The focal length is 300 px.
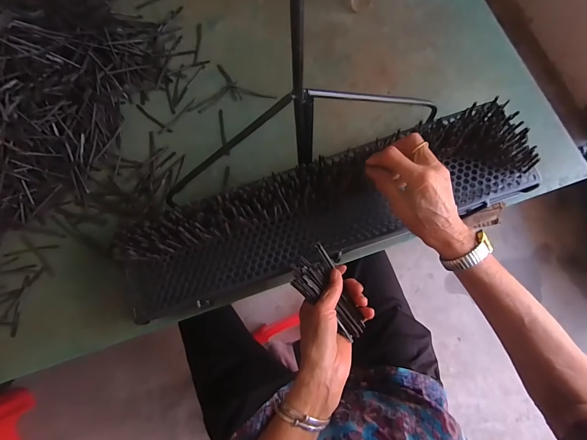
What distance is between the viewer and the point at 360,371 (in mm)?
505

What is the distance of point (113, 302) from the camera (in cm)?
50.6

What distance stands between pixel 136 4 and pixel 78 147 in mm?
338

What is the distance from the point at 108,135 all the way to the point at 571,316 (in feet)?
5.129

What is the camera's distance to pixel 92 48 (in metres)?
0.557

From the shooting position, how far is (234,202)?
0.410 meters

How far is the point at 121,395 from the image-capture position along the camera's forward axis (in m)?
1.075

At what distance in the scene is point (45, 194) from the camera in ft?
1.756

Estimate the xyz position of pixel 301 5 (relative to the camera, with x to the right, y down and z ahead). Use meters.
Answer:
(0.005, -0.153, 0.212)

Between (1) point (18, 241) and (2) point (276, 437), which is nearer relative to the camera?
(2) point (276, 437)

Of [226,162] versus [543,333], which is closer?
[543,333]

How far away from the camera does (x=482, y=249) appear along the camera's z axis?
33.7 centimetres

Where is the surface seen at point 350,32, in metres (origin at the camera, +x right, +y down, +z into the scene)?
(0.117, -0.387, 0.611)

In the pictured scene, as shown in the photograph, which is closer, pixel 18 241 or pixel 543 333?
pixel 543 333

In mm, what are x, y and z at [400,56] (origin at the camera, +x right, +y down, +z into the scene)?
(210, -322, 585)

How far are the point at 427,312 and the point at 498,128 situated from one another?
82.5cm

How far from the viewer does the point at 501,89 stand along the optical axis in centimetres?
55.8

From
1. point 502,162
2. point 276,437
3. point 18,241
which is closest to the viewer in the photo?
point 276,437

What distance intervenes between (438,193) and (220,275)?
30.1 centimetres

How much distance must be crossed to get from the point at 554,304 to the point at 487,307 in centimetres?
111.0

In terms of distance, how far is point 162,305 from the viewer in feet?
1.375

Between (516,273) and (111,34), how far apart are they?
1473mm

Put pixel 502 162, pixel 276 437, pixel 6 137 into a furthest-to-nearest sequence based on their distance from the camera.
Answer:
1. pixel 6 137
2. pixel 502 162
3. pixel 276 437
